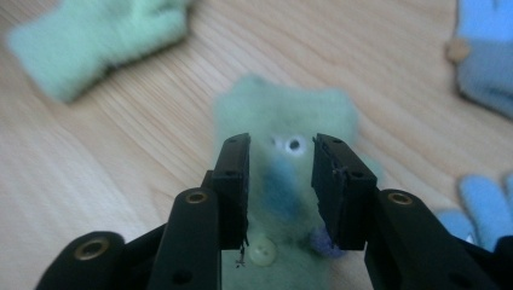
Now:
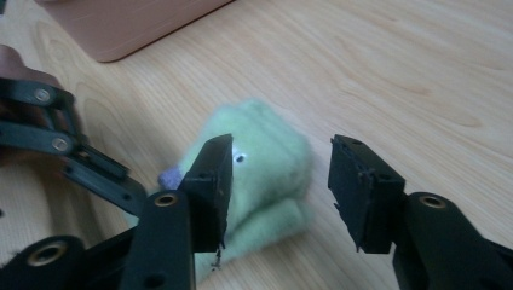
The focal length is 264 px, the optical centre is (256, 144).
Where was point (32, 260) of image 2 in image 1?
on the gripper
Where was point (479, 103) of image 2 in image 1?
out of view
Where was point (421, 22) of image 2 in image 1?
out of view
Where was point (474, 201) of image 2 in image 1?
[346, 16]
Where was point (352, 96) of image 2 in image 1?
out of view
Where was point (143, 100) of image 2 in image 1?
out of view
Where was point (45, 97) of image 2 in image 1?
moved
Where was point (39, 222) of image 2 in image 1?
out of view
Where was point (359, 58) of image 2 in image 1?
out of view
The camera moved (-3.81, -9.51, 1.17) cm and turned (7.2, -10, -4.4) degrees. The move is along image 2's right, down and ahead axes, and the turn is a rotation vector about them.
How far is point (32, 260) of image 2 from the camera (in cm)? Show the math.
In image 1: it moves with the camera, so can't triangulate
Depth by eye: about 5.4 cm
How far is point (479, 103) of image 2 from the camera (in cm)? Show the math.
In image 1: out of view, so can't triangulate
Depth by eye: about 20.0 cm
